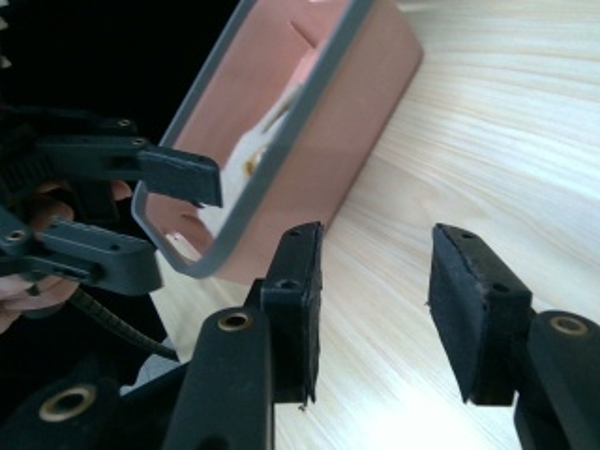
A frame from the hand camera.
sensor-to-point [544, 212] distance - 8.5 inches
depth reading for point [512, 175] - 9.3 inches
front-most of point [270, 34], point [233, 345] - point [233, 345]
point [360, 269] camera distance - 11.7 inches
